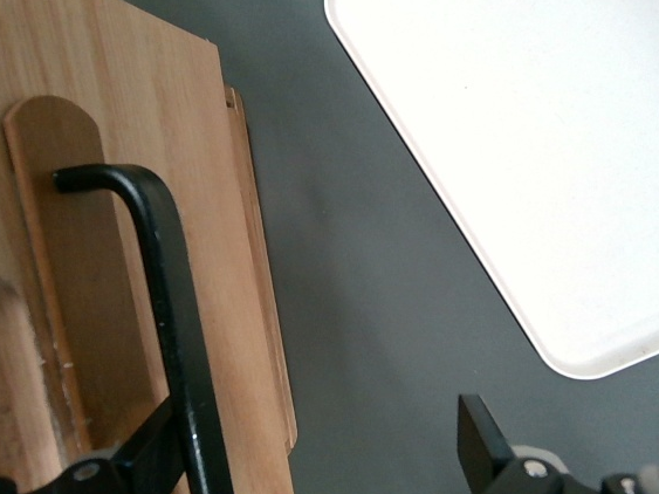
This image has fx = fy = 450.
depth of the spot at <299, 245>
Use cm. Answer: 42.3 centimetres
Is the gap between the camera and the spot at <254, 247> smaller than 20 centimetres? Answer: no
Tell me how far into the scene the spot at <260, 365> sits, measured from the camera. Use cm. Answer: 24.2 centimetres
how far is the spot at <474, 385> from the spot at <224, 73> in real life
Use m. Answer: 0.361 metres
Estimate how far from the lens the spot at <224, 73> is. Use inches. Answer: 16.4 inches
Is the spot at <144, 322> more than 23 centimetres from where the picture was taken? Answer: no
